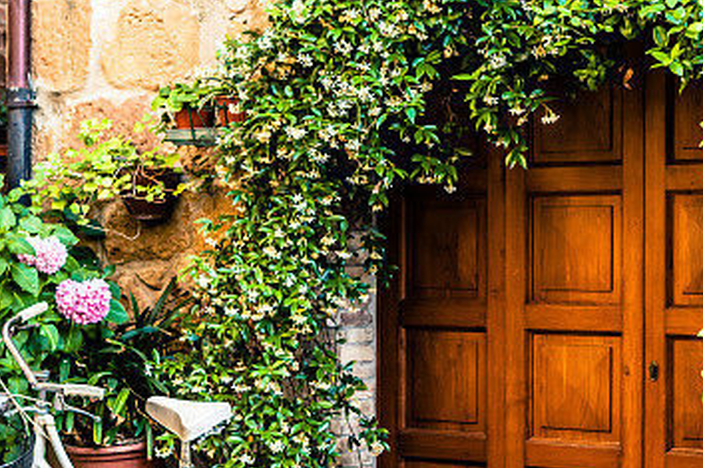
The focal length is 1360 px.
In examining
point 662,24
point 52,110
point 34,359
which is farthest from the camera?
point 52,110

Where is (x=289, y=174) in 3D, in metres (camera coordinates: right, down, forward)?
(-0.20, -0.20, 4.62)

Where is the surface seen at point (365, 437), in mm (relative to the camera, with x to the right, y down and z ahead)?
(48, 695, 4638)

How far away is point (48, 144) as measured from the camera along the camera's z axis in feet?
18.6

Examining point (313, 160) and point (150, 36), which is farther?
point (150, 36)

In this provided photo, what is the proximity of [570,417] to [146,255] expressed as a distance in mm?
1829

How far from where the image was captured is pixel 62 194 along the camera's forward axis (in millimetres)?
5327

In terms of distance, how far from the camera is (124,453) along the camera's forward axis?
492cm

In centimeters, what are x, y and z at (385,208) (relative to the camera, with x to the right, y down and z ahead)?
(12, -9, 477)

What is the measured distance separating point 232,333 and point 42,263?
0.72 m

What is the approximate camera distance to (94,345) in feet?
16.6

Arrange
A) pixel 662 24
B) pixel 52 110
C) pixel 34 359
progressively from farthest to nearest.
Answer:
pixel 52 110, pixel 34 359, pixel 662 24

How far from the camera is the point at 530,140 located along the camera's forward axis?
15.3 ft

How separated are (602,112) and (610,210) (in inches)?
12.9

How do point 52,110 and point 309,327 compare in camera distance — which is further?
point 52,110

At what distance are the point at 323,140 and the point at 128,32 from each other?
1.31 metres

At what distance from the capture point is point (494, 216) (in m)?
4.73

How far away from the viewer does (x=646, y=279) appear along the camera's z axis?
4.42m

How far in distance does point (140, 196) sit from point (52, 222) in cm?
43

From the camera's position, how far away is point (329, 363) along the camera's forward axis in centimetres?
462

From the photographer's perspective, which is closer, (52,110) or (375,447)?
(375,447)

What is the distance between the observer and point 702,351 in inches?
171

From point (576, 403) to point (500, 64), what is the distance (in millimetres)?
1210
